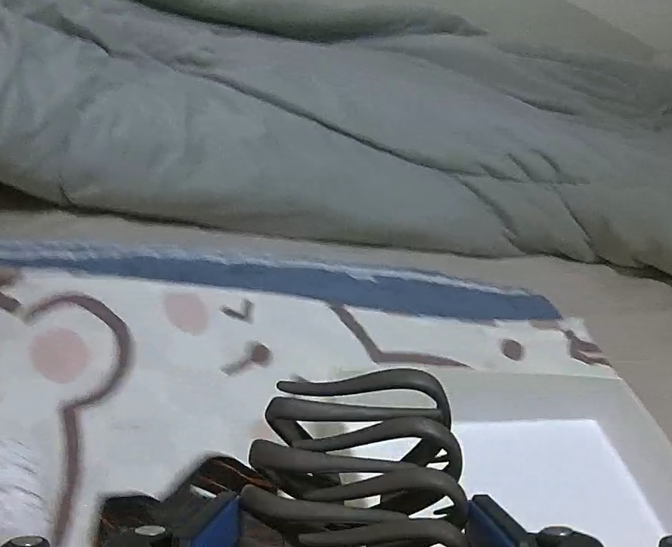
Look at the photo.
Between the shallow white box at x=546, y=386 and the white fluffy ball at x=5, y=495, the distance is 39.8 centimeters.
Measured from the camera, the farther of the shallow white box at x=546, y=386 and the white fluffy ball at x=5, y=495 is the shallow white box.
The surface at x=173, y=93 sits 61.6 centimeters from the camera.
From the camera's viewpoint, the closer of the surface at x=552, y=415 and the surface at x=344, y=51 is the surface at x=552, y=415.
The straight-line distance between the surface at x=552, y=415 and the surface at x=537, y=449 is 4.3 centimeters.
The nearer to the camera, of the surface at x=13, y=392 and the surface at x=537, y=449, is the surface at x=13, y=392.
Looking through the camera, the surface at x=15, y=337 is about 37.6 centimeters away.
